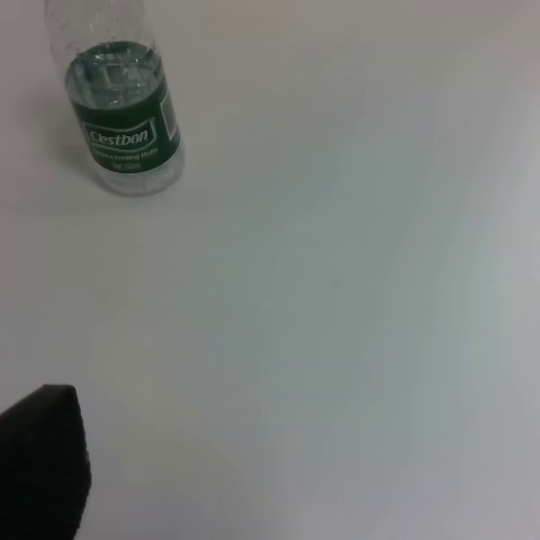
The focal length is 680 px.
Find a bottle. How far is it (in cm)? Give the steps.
Location: (120, 111)
Opposite edges: (72, 105), (165, 74)
Size in pixels = sqrt((165 - 72)^2 + (105 - 74)^2) = 98 px
Actual size ≈ 5.4 cm
Depth = focal length * actual size / size in pixels = 680 * 5.4 / 98 = 37.5 cm
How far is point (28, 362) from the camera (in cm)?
35.9
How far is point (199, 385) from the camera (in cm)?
36.3
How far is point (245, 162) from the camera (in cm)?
46.6
